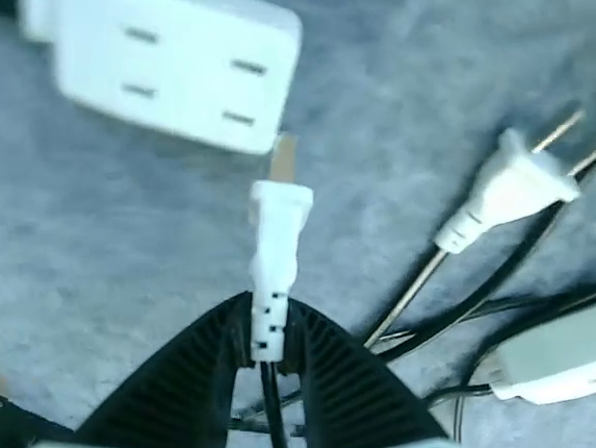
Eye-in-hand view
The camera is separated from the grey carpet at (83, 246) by 153 millimeters.
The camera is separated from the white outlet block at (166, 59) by 97 millimeters.
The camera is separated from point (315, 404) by 90 millimeters.
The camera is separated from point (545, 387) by 154 millimeters.
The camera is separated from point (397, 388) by 93 millimeters.
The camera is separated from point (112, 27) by 93 millimeters.
